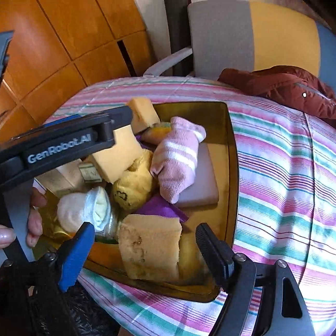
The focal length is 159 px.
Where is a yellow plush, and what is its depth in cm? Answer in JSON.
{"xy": [132, 186], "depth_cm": 18.1}
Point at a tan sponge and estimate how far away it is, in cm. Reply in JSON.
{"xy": [153, 246], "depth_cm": 12.1}
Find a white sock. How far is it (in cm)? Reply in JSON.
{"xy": [83, 209], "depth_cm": 16.8}
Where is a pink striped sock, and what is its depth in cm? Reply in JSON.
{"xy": [178, 160], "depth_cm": 16.4}
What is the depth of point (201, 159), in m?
0.20
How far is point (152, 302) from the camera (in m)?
0.14
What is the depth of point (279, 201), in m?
0.16
